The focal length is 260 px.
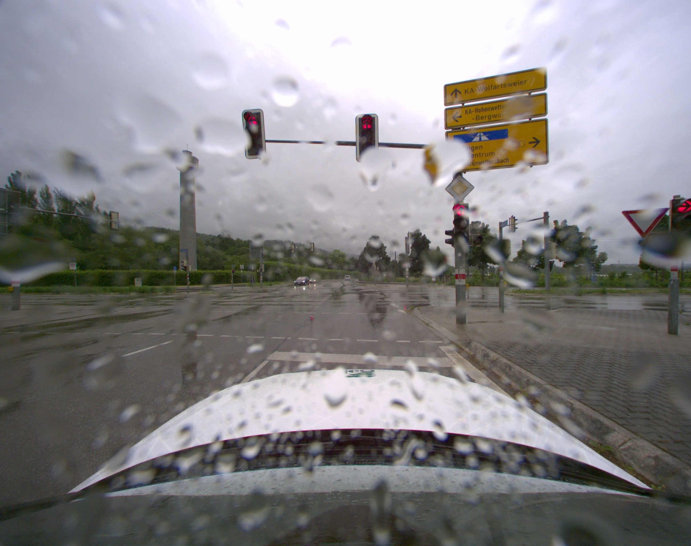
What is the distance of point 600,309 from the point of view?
31.3 ft

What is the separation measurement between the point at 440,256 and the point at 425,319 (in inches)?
80.1

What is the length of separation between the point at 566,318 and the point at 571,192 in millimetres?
3936

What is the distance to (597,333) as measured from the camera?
247 inches

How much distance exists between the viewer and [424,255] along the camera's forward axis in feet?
146

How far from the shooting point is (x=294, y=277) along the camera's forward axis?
5708cm

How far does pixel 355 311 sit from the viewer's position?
10348mm

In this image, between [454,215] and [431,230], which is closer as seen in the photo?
[454,215]

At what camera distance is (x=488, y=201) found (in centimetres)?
749

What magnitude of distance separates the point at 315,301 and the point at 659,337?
12308 millimetres

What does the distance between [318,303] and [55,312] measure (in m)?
12.0

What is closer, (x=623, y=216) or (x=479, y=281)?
(x=623, y=216)

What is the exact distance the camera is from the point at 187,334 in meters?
6.83

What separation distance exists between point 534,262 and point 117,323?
2347 inches

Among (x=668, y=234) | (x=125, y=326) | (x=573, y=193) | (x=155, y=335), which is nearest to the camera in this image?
(x=155, y=335)

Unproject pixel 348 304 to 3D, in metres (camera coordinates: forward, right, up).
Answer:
(12.91, -0.10, -1.61)

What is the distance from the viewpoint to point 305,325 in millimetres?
7580

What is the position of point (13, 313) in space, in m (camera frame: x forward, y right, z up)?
(11.74, -15.28, -1.88)

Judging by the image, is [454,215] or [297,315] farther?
[297,315]

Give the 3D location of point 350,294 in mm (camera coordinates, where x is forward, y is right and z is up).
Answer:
(19205, 34, -1701)

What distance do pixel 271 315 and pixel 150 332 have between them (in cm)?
370

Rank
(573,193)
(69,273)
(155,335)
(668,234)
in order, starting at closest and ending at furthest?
1. (155,335)
2. (573,193)
3. (668,234)
4. (69,273)

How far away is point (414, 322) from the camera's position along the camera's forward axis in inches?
303
